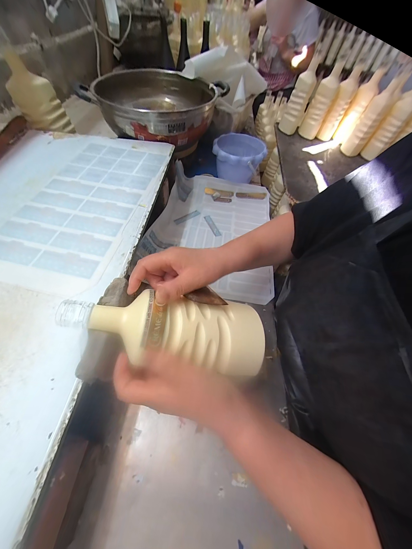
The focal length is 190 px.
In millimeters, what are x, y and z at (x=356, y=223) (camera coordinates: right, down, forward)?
(182, -62, 233)

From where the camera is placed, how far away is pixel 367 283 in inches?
8.05

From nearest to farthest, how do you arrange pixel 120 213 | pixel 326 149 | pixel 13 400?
pixel 13 400 → pixel 120 213 → pixel 326 149

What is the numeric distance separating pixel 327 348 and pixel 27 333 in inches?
14.88

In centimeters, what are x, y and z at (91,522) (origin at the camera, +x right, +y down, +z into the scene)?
(-14.7, 31.9, 24.7)

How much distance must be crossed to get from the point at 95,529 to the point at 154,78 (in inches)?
40.00

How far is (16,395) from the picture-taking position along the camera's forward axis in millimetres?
212

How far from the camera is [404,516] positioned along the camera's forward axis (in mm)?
167

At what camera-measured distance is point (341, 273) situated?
225 mm

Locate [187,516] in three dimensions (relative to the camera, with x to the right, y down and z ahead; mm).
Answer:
(-24, 321, 255)

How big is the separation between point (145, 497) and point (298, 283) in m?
0.360

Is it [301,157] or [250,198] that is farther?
[301,157]

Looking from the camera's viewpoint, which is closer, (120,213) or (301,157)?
(120,213)

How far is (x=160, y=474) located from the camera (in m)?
0.273

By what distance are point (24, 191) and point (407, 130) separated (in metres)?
1.204

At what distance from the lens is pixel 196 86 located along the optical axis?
0.618 m

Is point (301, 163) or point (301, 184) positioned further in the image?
point (301, 163)

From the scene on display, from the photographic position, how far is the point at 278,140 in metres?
0.826

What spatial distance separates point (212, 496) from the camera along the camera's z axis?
26.4 centimetres

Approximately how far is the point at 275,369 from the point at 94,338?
1.013ft

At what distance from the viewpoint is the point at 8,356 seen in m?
0.231

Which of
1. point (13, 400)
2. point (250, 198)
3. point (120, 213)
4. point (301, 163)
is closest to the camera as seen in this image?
point (13, 400)

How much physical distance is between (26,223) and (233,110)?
70.9 cm
